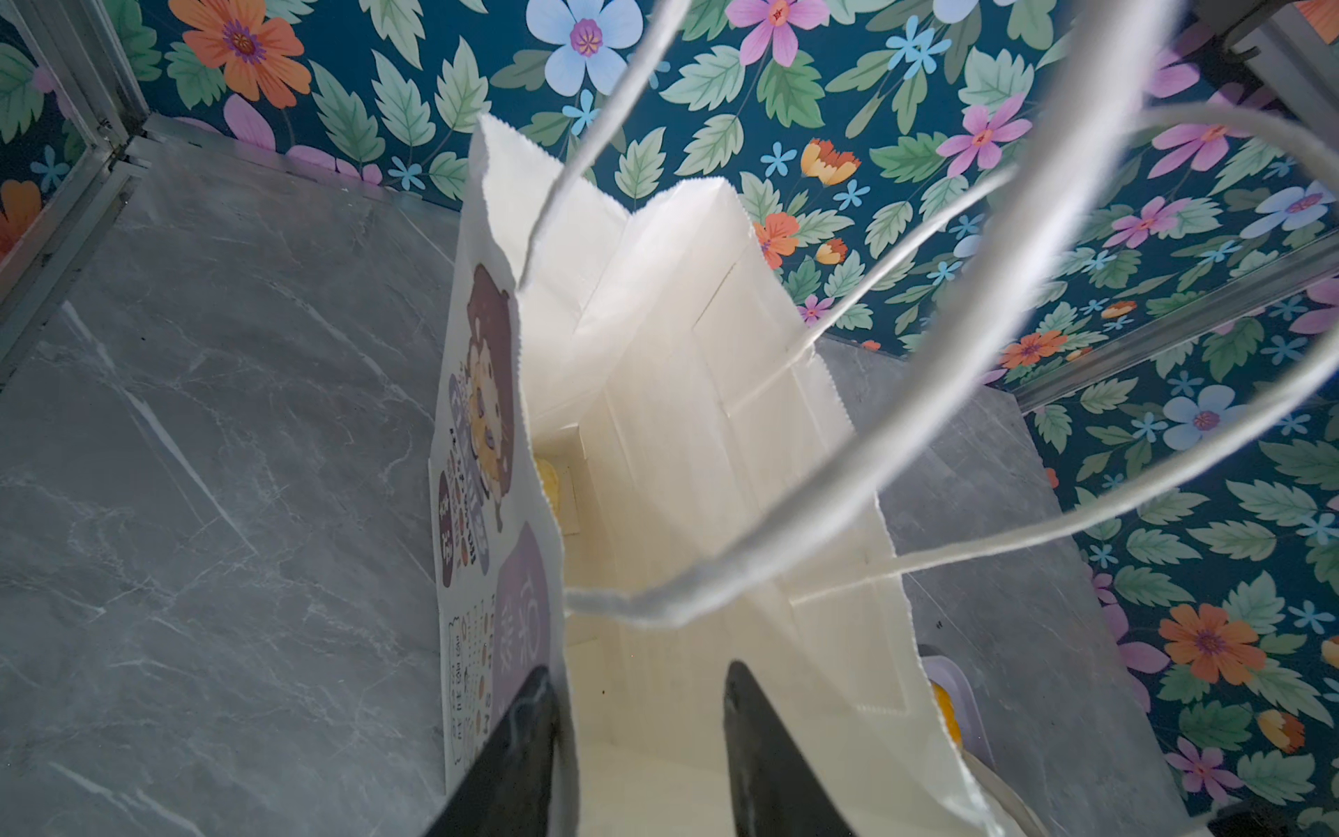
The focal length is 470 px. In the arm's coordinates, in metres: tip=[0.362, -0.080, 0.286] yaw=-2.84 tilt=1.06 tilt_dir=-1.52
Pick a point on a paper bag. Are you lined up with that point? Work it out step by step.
Paper bag: pixel (648, 283)
Going straight down, the gripper lands at: (472, 719)
Gap right in the picture: about 0.022 m
Gap up in the picture: about 0.154 m
Picture right, in the arm's axes = (cos(yaw), sin(yaw)) = (cos(-2.84), sin(-2.84)) = (-0.955, -0.297)
Picture up, in the arm's axes = (-sin(yaw), cos(yaw)) = (0.297, -0.955)
Move = gap right * picture right + gap up * picture up = 0.022 * (-0.955, -0.297) + 0.154 * (0.297, -0.955) = (0.025, -0.154) m
Goal = tip + move = (0.362, -0.080) + (0.025, -0.154) = (0.387, -0.234) m
Length of the move = sqrt(0.025^2 + (-0.154)^2) = 0.156 m
Lined up (within 0.02 m)? 0.156 >= 0.02, so no
